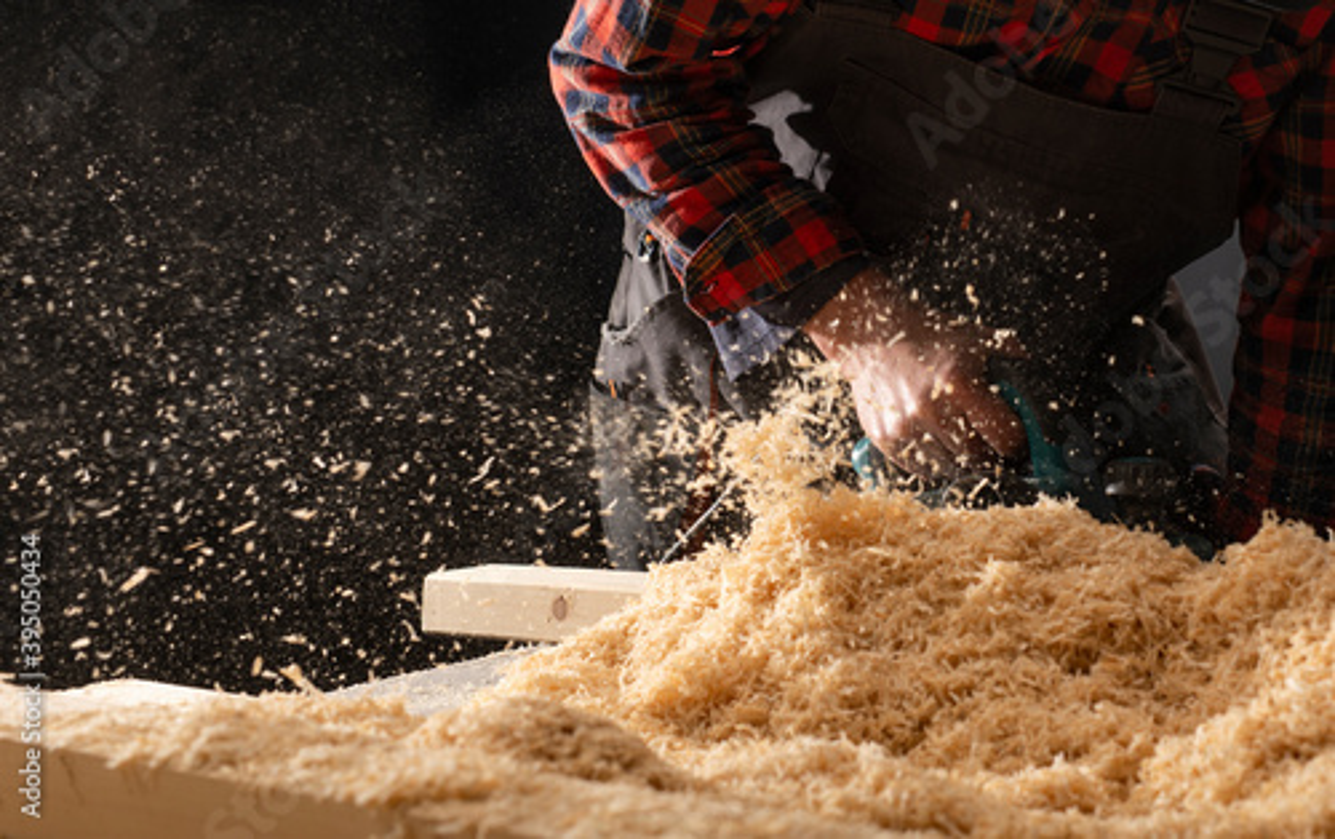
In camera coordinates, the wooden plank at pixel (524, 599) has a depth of 1079 millimeters.
